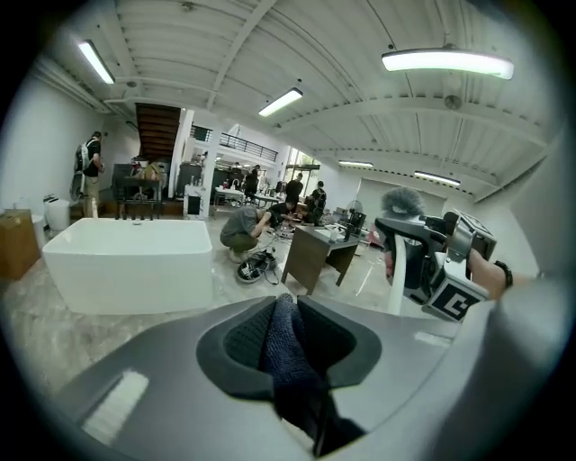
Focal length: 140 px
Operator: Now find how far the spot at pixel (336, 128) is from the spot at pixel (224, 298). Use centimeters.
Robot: The distance is about 384.3 cm.
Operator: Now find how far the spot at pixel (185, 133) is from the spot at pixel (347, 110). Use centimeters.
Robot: The distance is about 398.6 cm.
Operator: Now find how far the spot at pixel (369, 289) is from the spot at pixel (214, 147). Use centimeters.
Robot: The distance is about 419.1 cm.
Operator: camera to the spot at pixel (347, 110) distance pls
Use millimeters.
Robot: Looks like 1731 mm.
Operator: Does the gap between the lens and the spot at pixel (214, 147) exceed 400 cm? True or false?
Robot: false
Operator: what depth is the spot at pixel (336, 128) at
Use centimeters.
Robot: I'd say 268.0 cm.
